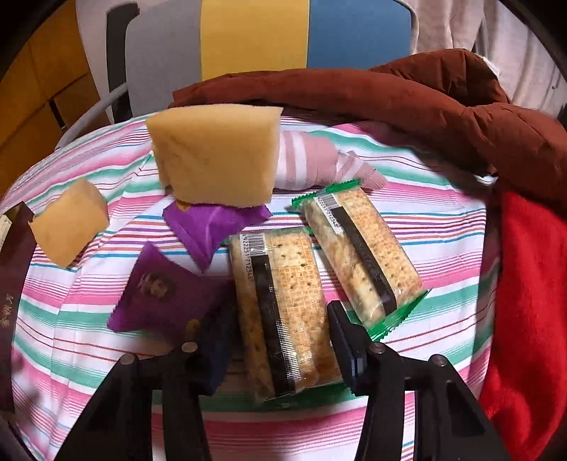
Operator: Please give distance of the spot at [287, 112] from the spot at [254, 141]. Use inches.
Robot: 7.3 inches
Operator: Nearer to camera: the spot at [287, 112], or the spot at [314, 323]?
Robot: the spot at [314, 323]
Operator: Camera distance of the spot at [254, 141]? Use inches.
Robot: 3.7 inches
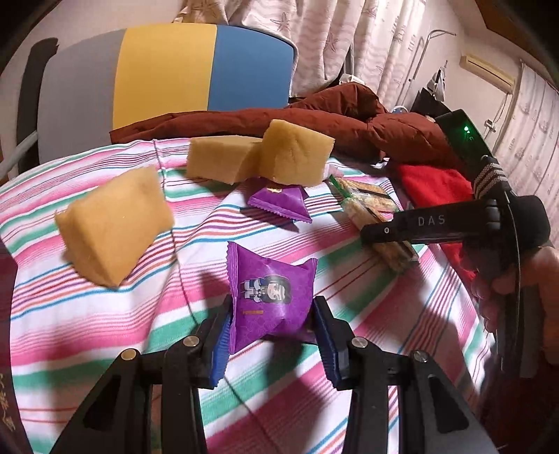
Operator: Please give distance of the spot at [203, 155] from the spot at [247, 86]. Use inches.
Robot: 30.1 inches
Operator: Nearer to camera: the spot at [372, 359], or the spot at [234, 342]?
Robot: the spot at [372, 359]
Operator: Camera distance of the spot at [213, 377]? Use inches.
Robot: 2.5 inches
